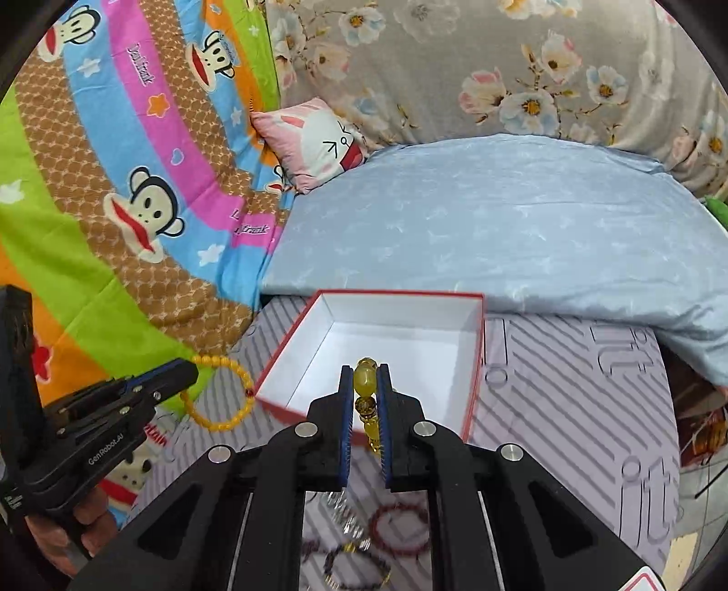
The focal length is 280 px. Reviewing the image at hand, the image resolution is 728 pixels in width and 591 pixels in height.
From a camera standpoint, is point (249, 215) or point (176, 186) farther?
point (249, 215)

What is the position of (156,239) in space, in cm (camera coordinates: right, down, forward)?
(-41.8, -13.2, 44.0)

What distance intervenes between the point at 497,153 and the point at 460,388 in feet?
2.63

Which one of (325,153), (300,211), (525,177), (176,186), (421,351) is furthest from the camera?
(325,153)

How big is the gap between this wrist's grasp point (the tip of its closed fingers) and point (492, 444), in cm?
19.5

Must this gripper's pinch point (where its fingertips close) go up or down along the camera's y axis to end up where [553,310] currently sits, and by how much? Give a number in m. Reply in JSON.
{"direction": "up", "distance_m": 0.030}

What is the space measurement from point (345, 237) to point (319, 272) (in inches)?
4.43

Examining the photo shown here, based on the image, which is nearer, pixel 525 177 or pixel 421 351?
pixel 421 351

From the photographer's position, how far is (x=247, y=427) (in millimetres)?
329

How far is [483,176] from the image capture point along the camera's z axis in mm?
645

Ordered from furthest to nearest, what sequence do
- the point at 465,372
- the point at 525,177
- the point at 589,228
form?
1. the point at 525,177
2. the point at 589,228
3. the point at 465,372

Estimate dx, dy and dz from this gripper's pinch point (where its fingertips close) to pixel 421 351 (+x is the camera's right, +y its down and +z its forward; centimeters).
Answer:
(7.0, 2.2, 22.3)

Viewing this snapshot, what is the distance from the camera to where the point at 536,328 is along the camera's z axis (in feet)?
1.05

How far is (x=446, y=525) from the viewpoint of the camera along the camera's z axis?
4.2 centimetres

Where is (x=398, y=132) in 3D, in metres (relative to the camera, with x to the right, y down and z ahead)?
(0.130, -0.678, 0.946)

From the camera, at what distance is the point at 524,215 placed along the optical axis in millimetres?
462

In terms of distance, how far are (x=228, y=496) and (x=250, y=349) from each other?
16.66 inches

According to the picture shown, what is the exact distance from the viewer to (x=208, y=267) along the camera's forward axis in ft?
1.70

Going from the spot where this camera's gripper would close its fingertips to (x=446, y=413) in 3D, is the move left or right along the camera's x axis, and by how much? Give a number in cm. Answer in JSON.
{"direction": "right", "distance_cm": 8.6}

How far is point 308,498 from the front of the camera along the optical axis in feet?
0.80

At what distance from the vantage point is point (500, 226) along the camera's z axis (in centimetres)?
45.5

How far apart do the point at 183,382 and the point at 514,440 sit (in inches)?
11.55

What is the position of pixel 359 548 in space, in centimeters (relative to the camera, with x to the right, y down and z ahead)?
(-0.5, 22.9, 19.3)

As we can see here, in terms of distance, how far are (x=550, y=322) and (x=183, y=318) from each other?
1.978 feet

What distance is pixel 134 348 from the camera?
0.33m

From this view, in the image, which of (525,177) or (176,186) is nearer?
(176,186)

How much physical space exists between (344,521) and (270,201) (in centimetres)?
73.2
